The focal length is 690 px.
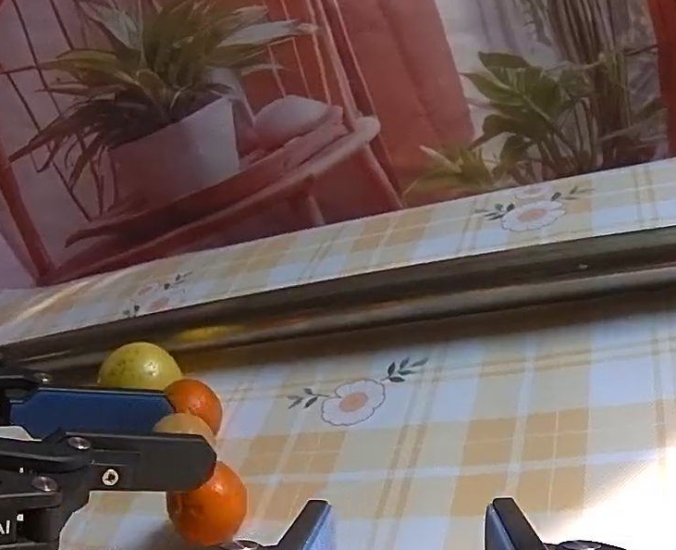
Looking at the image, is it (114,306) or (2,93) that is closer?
(114,306)

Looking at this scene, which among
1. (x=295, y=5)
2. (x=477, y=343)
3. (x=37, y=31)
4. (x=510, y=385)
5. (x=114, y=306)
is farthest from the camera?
(x=295, y=5)

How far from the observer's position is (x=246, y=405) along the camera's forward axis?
0.345 m

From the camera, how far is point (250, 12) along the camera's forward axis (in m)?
0.700

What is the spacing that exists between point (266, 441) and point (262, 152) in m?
0.498

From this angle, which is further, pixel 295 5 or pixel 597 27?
pixel 597 27

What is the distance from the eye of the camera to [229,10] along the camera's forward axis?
2.276 ft

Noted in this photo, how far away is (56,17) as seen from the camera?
644 millimetres

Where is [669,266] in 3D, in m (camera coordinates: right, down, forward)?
(0.144, -0.006, 0.278)

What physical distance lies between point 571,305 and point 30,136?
60.7 cm

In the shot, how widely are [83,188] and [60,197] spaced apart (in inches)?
1.14

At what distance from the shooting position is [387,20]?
74.9 centimetres

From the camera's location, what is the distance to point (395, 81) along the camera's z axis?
0.781 m

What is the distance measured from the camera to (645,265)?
0.928 ft

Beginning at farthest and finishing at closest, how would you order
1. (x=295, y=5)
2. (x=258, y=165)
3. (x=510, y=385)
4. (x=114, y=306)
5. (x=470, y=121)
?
(x=470, y=121) > (x=258, y=165) > (x=295, y=5) > (x=114, y=306) > (x=510, y=385)

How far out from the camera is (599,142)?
861 millimetres

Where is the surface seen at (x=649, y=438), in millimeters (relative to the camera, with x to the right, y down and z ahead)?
(112, 58, 227)

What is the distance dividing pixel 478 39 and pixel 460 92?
0.226 feet

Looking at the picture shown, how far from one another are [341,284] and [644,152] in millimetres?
696

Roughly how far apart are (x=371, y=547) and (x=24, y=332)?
0.443 m

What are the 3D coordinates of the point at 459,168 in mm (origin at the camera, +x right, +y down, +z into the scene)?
(148, -133, 847)

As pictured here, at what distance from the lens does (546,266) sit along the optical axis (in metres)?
0.301

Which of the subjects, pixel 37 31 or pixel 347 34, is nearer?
pixel 37 31
